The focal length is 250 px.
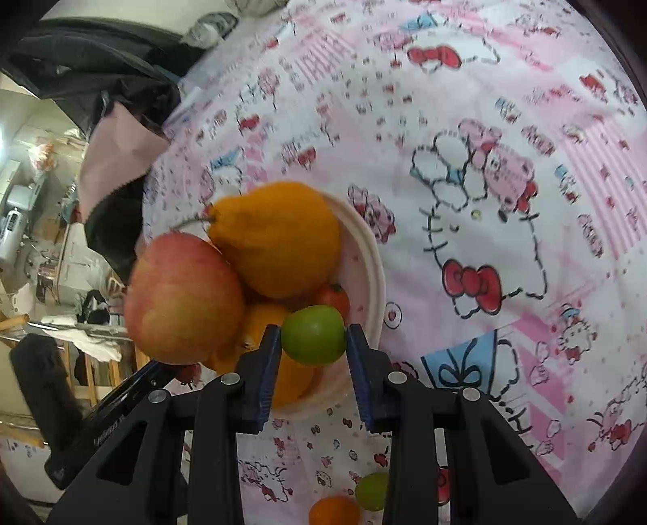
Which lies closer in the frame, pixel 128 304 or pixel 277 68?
pixel 128 304

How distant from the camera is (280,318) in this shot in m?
0.165

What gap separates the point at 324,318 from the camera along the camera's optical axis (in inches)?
4.69

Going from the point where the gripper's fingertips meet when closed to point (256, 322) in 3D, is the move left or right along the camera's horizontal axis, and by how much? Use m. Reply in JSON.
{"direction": "left", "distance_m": 0.038}

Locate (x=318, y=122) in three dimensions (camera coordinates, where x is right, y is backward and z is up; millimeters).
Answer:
(5, -236, 158)

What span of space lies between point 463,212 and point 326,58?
0.900 ft

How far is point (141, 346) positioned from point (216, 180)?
278mm

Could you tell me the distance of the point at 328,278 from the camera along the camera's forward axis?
0.178 m

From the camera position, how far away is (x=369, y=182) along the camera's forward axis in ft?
0.617

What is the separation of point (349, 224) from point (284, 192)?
0.052 meters

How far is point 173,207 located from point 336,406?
1.344 ft

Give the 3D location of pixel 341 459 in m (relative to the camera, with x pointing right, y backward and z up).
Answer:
(0.023, -0.159, -0.156)

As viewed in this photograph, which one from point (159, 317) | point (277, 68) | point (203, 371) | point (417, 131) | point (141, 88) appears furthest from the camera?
point (141, 88)

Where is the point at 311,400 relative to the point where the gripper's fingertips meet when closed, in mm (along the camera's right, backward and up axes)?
(-2, -35, -60)

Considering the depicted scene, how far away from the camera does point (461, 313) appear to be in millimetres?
139

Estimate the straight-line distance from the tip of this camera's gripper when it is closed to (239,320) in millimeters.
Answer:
50

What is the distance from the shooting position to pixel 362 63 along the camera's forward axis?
205 millimetres

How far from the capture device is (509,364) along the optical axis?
10.7 cm

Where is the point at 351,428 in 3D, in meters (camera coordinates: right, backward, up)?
(0.029, -0.161, -0.122)

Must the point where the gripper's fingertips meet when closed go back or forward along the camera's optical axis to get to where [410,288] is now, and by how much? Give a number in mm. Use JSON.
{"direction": "forward", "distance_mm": 32}

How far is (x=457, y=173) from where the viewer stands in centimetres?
14.7

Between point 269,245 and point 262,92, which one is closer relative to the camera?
point 269,245

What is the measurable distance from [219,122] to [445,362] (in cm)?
46.2

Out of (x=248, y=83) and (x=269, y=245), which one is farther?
(x=248, y=83)

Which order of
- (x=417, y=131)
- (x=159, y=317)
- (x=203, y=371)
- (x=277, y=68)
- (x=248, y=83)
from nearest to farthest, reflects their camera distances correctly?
1. (x=159, y=317)
2. (x=417, y=131)
3. (x=203, y=371)
4. (x=277, y=68)
5. (x=248, y=83)

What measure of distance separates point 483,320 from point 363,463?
0.140 metres

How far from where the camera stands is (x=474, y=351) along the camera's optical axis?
12.4cm
